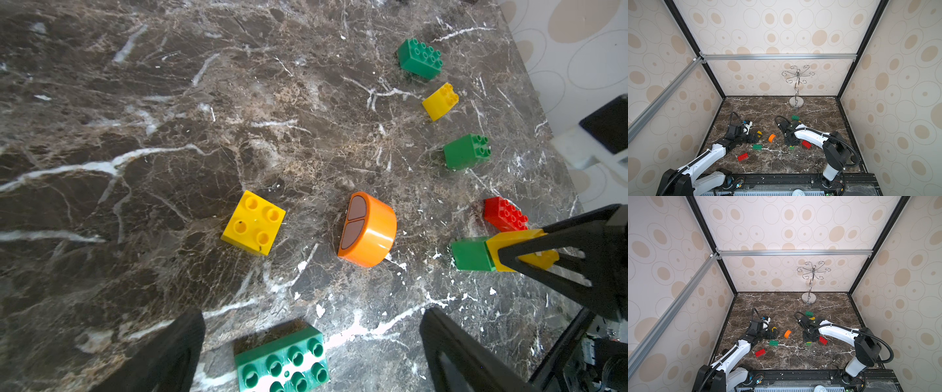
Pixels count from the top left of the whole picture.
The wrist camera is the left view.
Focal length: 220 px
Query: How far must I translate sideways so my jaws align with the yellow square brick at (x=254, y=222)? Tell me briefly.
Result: Estimate: 3.8 centimeters left.
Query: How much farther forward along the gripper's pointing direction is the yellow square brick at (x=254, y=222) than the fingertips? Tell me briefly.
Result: 6.0 centimeters along the approach axis.
